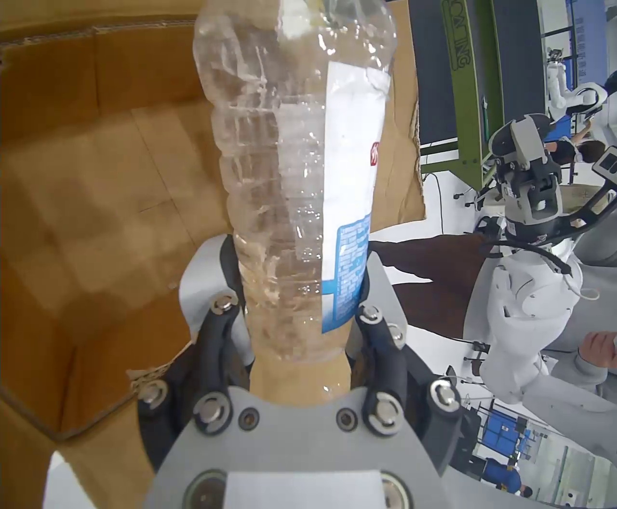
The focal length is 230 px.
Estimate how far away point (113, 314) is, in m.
0.270
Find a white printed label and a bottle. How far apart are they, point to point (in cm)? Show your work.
White printed label: pixel (356, 94), depth: about 7.2 cm
Bottle: pixel (294, 78), depth: about 6.8 cm
Difference in the image plane: about 2.0 cm
Depth difference = 7.2 - 6.8 = 0.4 cm
Straight-line distance = sqrt(difference in the image plane^2 + depth difference^2) = sqrt(2.0^2 + 0.4^2) = 2.0 cm
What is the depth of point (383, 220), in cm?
29.4
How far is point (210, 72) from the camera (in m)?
0.074
